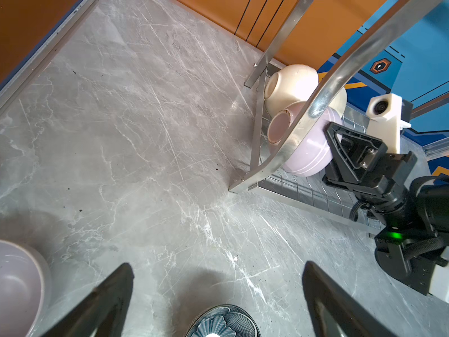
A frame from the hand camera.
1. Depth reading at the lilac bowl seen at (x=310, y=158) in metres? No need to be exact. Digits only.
0.26
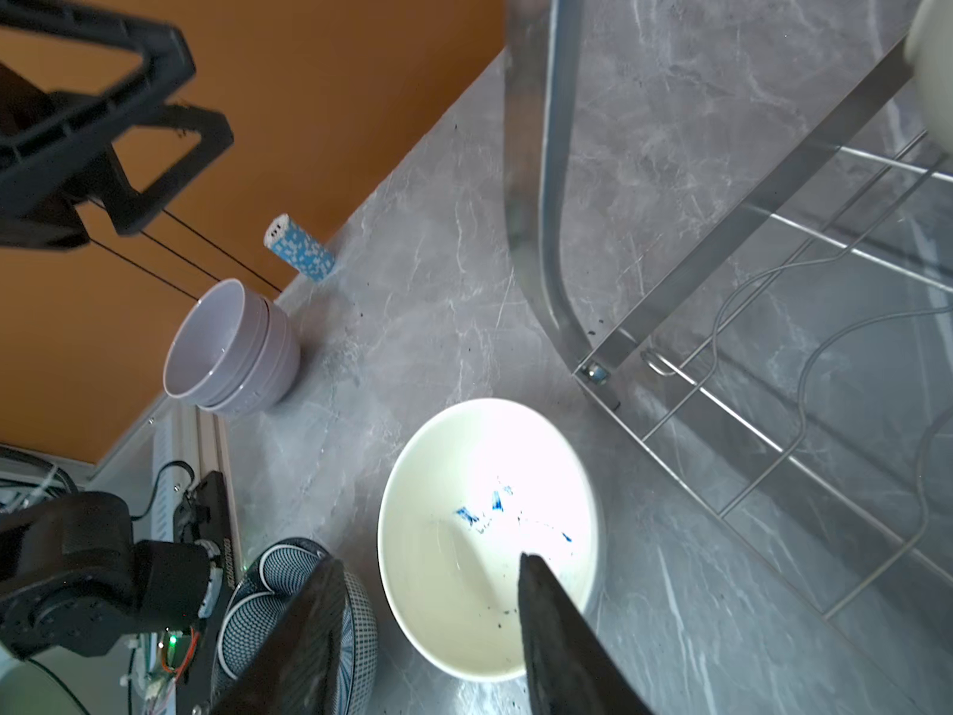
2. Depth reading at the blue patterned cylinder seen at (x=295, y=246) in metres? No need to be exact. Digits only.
0.43
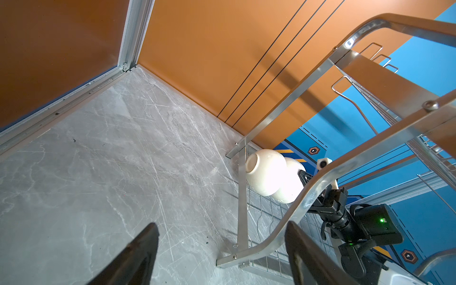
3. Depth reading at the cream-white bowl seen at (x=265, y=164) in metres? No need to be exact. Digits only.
0.38
